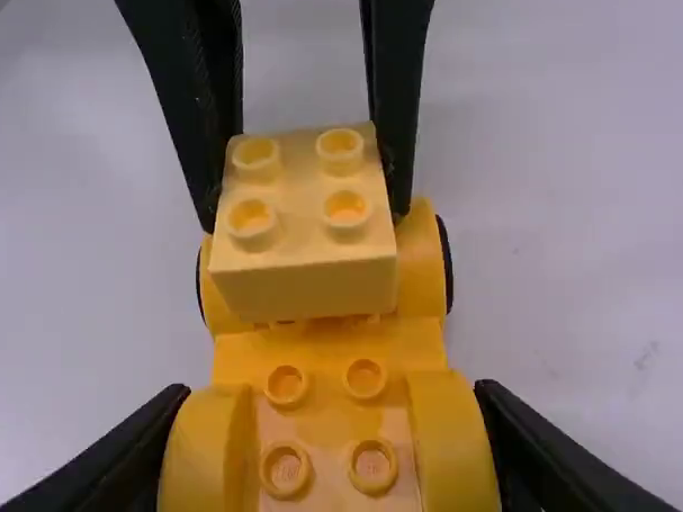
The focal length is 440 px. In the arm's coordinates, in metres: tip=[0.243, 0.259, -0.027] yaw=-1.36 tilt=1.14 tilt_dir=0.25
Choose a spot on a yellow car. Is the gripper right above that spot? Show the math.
Yellow car: pixel (325, 349)
Where the gripper would land: (335, 408)
Error right in the image ≈ -0.001 m
Error up in the image ≈ 0.010 m
Image right, in the arm's axes = (cos(yaw), sin(yaw)) = (cos(-1.36), sin(-1.36)) = (0.209, -0.978)
Image up, in the arm's axes = (-sin(yaw), cos(yaw)) = (0.978, 0.209)
Move = error right * image right + error up * image up = -0.001 * (0.209, -0.978) + 0.010 * (0.978, 0.209) = (0.010, 0.003) m
New position = tip + move = (0.243, 0.259) + (0.010, 0.003) = (0.253, 0.262) m
Length of the move = sqrt(0.010^2 + 0.003^2) = 0.010 m
Lined up (within 0.02 m)? 0.010 < 0.02, so yes
